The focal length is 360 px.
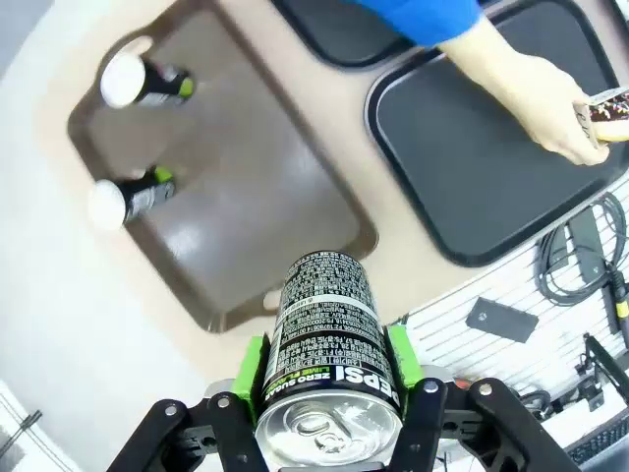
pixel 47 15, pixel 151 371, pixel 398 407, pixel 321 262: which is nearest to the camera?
pixel 398 407

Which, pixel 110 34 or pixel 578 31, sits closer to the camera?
pixel 578 31

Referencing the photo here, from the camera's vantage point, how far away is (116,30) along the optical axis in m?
0.37

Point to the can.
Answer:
(330, 324)

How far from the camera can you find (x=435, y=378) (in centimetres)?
10.3

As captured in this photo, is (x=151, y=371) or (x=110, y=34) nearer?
(x=110, y=34)

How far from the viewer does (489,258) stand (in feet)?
1.37

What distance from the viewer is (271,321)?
0.47 metres

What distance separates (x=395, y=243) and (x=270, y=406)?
0.36m

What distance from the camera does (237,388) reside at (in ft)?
0.35

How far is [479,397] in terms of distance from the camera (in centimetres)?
9.1

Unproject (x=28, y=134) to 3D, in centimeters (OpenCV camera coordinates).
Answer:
(-47.7, -17.8, 43.9)

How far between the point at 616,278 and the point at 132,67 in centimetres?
85.5

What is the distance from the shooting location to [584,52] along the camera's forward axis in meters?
0.31

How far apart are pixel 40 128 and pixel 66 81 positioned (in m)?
0.09

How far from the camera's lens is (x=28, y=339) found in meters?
0.62

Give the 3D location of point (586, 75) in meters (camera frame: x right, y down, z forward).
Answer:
(0.347, -0.211, 0.324)

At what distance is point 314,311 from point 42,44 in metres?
0.60
